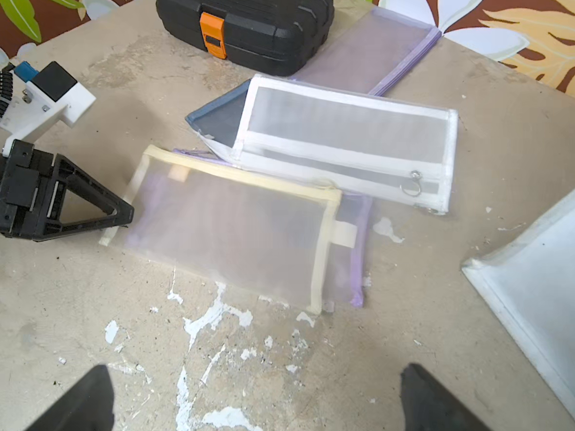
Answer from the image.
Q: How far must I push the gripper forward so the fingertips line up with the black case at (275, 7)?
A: 42.4 cm
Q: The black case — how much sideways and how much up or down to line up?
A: right: 2.2 cm; up: 10.3 cm
